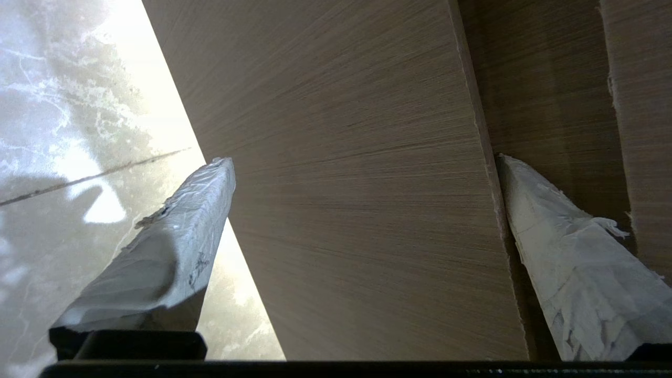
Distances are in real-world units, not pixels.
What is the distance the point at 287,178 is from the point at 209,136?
0.337ft

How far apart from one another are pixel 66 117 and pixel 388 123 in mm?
438

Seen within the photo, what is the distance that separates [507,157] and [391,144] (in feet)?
0.126

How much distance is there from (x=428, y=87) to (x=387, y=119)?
0.068 ft

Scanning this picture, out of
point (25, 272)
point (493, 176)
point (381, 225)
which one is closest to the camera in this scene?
point (493, 176)

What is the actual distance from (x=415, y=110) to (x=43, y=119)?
0.455 metres

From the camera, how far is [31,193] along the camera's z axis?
0.377 metres

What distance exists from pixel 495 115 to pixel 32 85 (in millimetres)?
487

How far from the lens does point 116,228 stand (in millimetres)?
422

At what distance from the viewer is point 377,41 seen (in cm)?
11.0

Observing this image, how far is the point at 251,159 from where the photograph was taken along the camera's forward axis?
21.4 centimetres

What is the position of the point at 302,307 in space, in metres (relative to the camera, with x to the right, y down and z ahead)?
(-0.024, 0.084, 0.238)

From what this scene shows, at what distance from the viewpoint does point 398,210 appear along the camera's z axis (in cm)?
13.4

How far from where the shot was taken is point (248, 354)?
525 millimetres

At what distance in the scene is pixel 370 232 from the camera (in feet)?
0.499

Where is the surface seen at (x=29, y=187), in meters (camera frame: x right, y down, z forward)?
(-0.343, 0.000, 0.375)

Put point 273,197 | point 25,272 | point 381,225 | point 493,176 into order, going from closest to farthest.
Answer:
point 493,176 < point 381,225 < point 273,197 < point 25,272

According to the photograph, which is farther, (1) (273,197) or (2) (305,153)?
(1) (273,197)

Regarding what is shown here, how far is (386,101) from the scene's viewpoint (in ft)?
0.383

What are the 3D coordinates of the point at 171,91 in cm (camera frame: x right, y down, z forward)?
(-22.6, -13.3, 46.2)

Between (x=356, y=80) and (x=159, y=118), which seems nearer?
(x=356, y=80)

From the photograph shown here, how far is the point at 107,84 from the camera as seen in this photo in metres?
0.419

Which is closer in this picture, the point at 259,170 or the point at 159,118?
the point at 259,170
